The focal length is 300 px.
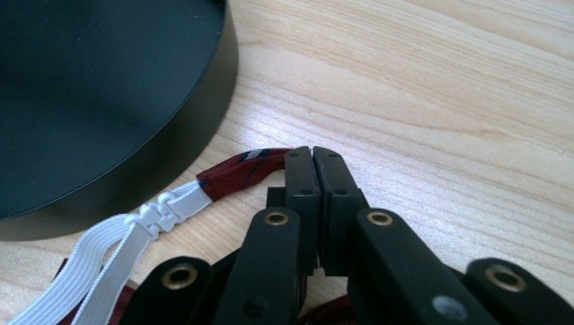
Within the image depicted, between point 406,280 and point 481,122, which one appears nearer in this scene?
point 406,280

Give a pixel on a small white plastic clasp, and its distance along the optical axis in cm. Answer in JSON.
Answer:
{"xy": [160, 207], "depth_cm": 10.4}

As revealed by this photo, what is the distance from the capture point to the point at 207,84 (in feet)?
0.33

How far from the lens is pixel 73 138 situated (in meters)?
0.12

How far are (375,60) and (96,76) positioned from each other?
5.00 inches

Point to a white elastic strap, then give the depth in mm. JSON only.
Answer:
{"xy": [125, 255], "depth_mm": 85}

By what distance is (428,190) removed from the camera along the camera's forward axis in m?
0.12

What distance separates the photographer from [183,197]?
4.11 inches

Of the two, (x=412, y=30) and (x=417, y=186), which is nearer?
(x=417, y=186)

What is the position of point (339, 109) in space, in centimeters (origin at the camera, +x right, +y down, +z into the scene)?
(2.3, -2.3, 12.8)

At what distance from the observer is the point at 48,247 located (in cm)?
10.5

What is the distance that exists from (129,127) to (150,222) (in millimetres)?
43

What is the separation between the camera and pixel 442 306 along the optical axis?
0.151 feet

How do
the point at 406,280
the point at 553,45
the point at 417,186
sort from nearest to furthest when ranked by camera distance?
1. the point at 406,280
2. the point at 417,186
3. the point at 553,45

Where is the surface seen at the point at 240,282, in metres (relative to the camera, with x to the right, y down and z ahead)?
(-0.008, 0.021, 0.052)

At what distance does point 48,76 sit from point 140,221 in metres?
0.09

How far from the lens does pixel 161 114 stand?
0.12m

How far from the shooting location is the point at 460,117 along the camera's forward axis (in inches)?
5.00

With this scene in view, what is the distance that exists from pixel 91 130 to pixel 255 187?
76 millimetres
